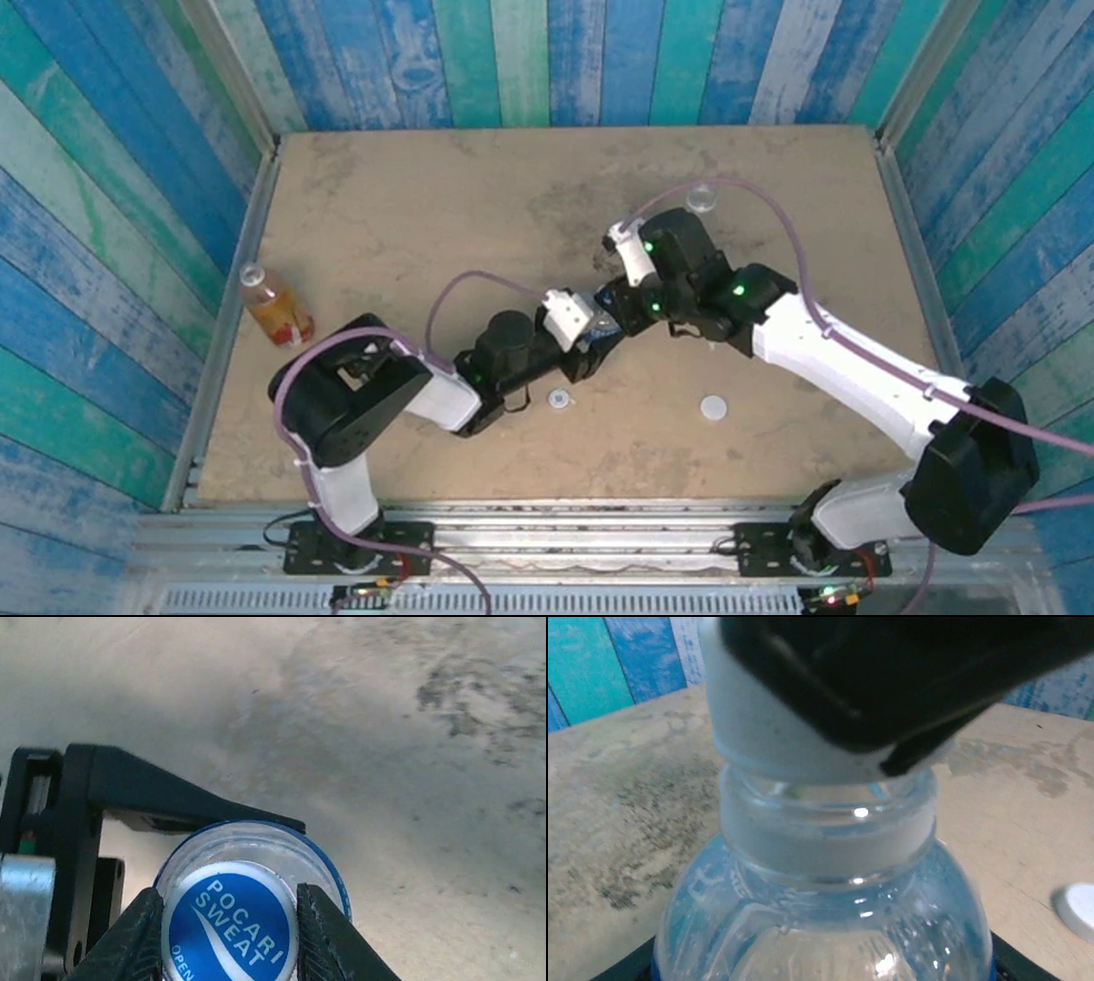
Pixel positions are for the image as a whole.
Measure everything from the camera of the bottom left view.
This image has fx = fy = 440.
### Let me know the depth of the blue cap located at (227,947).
8.2 cm

